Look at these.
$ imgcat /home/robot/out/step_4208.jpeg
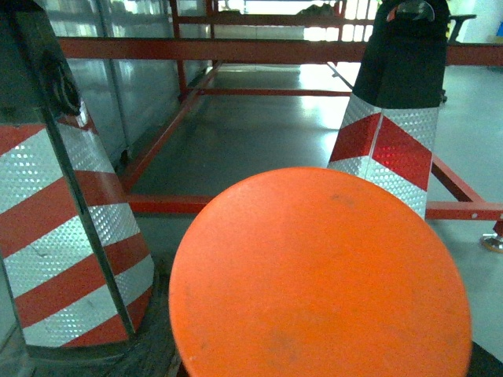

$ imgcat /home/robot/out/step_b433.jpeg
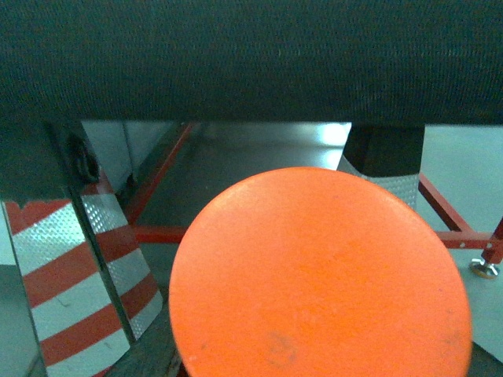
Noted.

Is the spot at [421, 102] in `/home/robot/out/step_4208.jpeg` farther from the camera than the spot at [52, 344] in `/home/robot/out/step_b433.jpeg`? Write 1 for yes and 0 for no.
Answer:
0
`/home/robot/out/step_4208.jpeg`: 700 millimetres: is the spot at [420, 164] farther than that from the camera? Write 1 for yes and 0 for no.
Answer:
0
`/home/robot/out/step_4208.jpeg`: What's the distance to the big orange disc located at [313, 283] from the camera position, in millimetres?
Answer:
62 millimetres
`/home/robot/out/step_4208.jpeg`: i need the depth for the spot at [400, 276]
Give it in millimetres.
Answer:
63 millimetres
